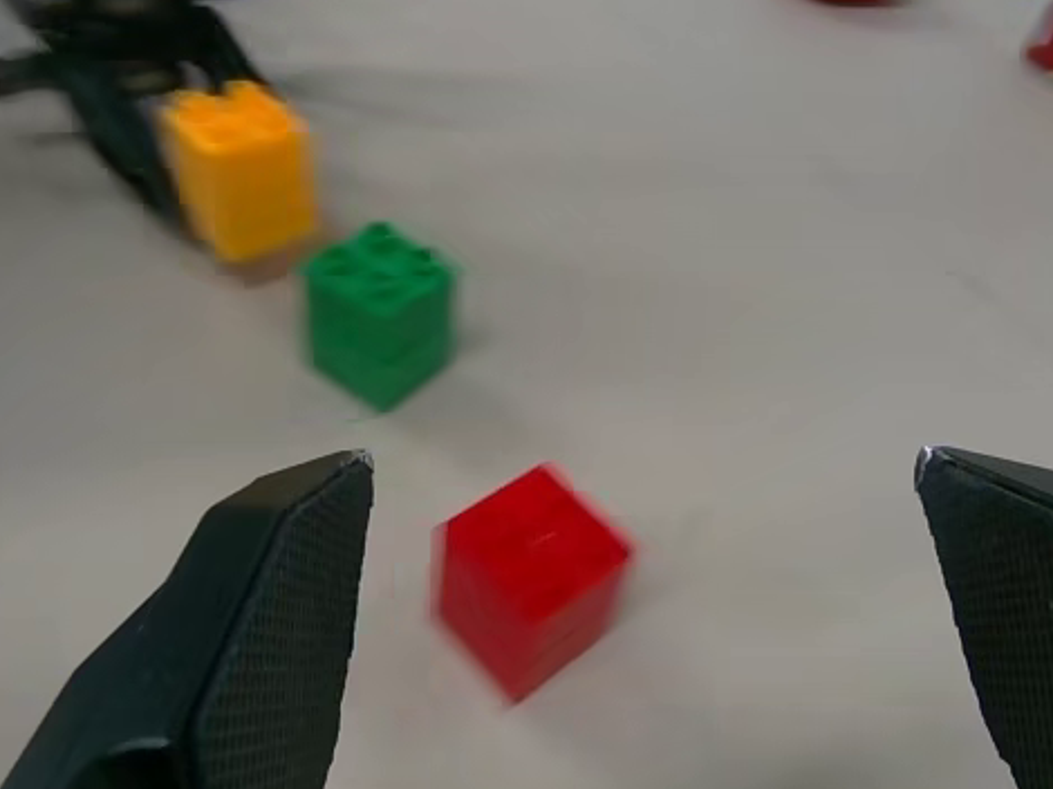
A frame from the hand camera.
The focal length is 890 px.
> Would a block dropped immediately to the image-left of the yellow-orange cube at <238, 146> crowd the space between the yellow-orange cube at <238, 146> and the red cube at <532, 563>?
no
> Passing an item from the spot of the red cube at <532, 563> to the spot of the yellow-orange cube at <238, 146>, which image direction does it move: left or right?
left
